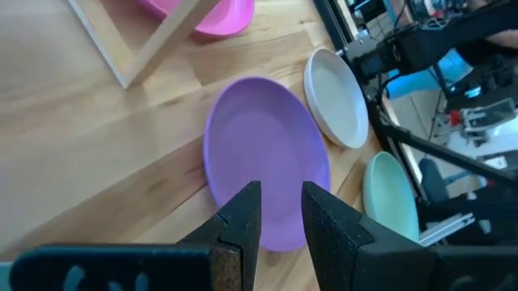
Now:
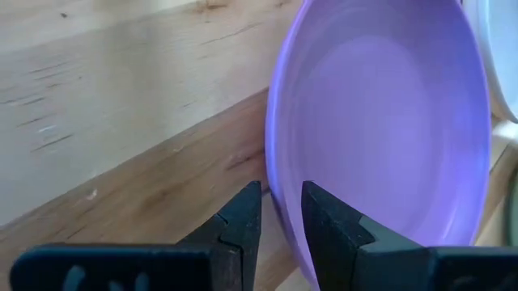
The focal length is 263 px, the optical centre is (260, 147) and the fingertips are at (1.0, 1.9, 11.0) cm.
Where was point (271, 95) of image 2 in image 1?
[203, 138]
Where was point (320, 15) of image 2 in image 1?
[228, 100]
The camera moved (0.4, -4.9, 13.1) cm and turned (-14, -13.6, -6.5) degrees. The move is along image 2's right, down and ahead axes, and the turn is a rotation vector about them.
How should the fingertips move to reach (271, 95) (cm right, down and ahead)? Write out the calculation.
Same point in image 1: (203, 138)
Lens distortion: small
With the camera's turn undone = (203, 138) rotated by (14, 13.6, 6.5) degrees = (271, 70)
Disparity in y = 70 − 95 = -25 px
Pixels from centre = 70 − 147 = -77 px
Depth = (focal length × move down − pixels from centre × move ahead) / disparity = (263 × (-4.9) − (-77) × 13.1) / (-25) = (-1288.7 − (-1008.7)) / (-25) = -280 / (-25) = 11.2 cm
Right of the camera = (x − centre x) × depth / focal length = (271 − 260) × 11.2 / 263 = 0.5 cm
Down from the camera = (y − centre y) × depth / focal length = (95 − 147) × 11.2 / 263 = -2.2 cm
From the fingertips = (right, down, depth) − fingertips = (0.5, -2.2, 11.2) − (1.0, 1.9, 11.0) = (-0.5, -4.1, 0.2) cm
Is that point where the fingertips would close? no
